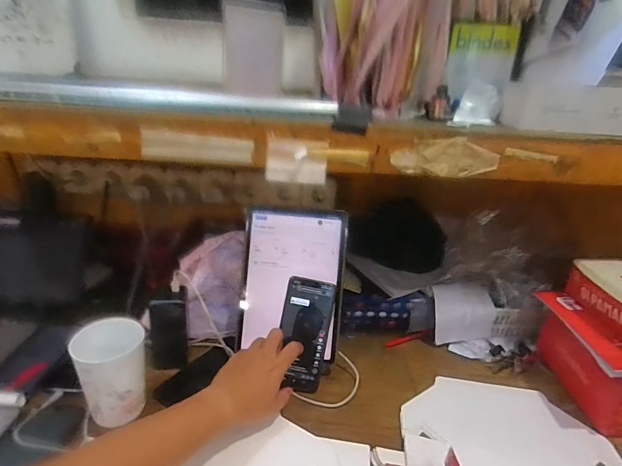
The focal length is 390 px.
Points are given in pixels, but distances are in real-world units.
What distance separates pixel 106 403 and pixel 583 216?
847 millimetres

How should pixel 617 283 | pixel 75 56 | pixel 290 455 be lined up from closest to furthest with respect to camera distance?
pixel 290 455 → pixel 617 283 → pixel 75 56

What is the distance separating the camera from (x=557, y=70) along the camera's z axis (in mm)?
556

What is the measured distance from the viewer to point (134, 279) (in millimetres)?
803

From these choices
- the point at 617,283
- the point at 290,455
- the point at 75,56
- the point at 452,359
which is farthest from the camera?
the point at 75,56

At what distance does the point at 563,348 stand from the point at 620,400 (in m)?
0.102

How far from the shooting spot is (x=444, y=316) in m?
0.711

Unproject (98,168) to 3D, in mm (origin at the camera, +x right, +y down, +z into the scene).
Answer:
(-529, -159, 952)

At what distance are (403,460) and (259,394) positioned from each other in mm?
207

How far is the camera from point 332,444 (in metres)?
0.519

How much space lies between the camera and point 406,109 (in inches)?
24.94

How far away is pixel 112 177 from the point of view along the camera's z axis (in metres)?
0.922

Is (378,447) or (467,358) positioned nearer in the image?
(378,447)

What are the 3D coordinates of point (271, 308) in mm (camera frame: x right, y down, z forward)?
(-66, 126, 641)

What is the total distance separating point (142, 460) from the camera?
0.358 m

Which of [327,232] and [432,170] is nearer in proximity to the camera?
[432,170]

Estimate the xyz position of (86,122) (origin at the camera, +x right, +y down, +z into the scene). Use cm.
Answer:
(-29.4, -14.4, 50.0)

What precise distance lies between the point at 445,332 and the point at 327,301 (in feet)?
0.814

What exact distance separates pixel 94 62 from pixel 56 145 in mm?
489

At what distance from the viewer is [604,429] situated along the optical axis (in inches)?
22.26

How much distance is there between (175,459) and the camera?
1.278 feet

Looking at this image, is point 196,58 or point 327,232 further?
point 196,58

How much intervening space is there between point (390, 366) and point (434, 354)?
100 millimetres
